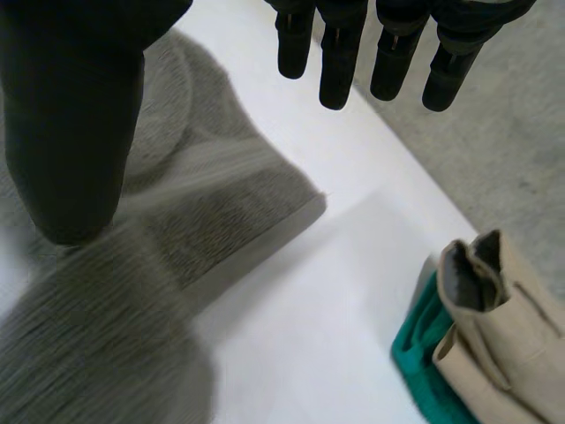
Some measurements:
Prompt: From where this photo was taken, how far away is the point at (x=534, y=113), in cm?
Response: Maybe 54.0 cm.

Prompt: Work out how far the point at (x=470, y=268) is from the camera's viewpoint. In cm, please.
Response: Roughly 35.9 cm from the viewpoint.

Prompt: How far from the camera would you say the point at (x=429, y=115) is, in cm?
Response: Estimated at 62.5 cm.

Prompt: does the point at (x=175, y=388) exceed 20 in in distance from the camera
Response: No.

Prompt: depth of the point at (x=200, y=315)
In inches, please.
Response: It's 8.1 in away.

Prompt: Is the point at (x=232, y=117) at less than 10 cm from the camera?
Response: No.

